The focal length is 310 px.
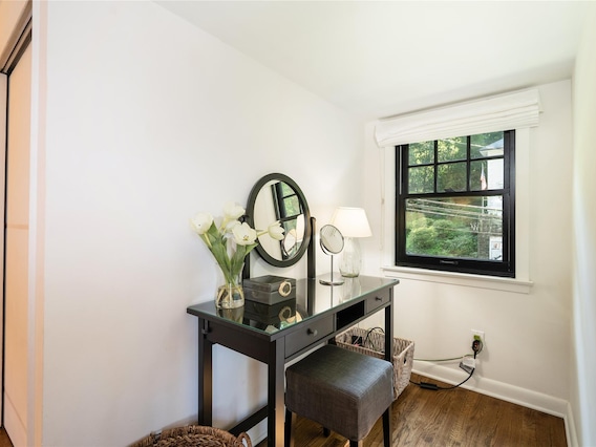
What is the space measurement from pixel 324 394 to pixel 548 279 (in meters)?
1.75

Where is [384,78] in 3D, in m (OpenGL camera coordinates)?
(0.56, 0.95, -2.01)

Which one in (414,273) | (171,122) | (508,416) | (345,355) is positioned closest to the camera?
(171,122)

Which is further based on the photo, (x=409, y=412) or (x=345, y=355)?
(x=409, y=412)

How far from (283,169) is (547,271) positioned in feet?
6.23

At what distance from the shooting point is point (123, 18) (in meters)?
1.25

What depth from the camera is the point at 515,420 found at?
199cm

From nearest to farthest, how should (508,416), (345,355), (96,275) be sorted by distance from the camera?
(96,275) → (345,355) → (508,416)

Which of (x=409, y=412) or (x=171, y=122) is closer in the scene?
(x=171, y=122)

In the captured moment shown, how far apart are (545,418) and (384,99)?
7.93 ft

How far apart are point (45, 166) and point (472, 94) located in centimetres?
257

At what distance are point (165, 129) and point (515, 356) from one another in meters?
2.66

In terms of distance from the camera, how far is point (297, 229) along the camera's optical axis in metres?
2.07

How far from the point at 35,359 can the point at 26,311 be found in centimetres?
35

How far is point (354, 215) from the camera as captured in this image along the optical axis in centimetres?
224

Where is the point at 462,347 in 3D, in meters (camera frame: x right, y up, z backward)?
(1.26, -0.96, -2.40)

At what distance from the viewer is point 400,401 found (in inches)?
86.2

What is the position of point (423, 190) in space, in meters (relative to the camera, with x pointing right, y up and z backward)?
(1.06, 0.28, -2.63)

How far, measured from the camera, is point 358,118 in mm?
2776

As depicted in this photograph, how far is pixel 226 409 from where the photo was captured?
161cm

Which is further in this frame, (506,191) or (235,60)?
(506,191)

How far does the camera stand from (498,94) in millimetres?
2235

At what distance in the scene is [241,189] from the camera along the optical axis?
1724mm
